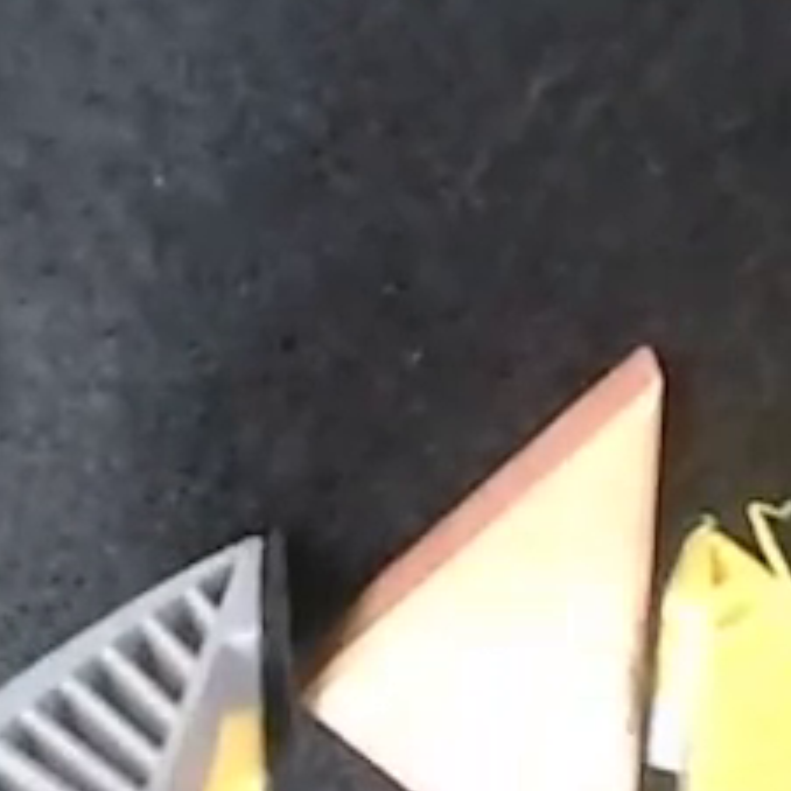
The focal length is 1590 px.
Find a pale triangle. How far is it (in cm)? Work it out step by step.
Pixel: (505, 687)
Opposite edges: (346, 633), (649, 657)
Size in the image = √((649 - 346)² + (657 - 633)²) = 304 px
True size ≈ 2.1 cm
Distance from the camera = focal length · true size / size in the image = 1590 · 2.1 / 304 = 11.0 cm
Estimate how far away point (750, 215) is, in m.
0.101
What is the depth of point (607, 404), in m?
0.106
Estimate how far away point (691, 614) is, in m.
0.110
